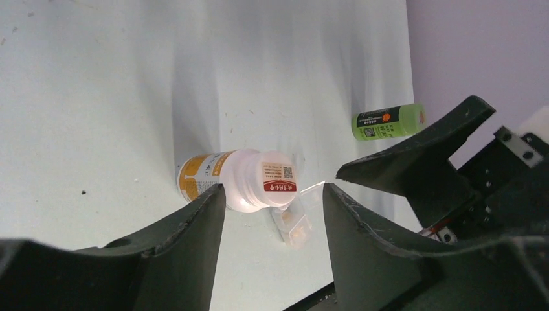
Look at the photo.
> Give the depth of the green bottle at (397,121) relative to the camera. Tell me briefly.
The green bottle at (397,121) sits 42.9 cm from the camera.
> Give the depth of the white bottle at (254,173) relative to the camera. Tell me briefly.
The white bottle at (254,173) sits 18.4 cm from the camera.
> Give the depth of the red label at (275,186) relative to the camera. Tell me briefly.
The red label at (275,186) sits 19.0 cm from the camera.
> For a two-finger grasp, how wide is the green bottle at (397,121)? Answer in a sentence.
Side to side, the width of the green bottle at (397,121) is about 4.5 cm.
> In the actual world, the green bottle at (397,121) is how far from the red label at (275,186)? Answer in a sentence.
A string stretched from the green bottle at (397,121) to the red label at (275,186) would measure 31.3 cm.
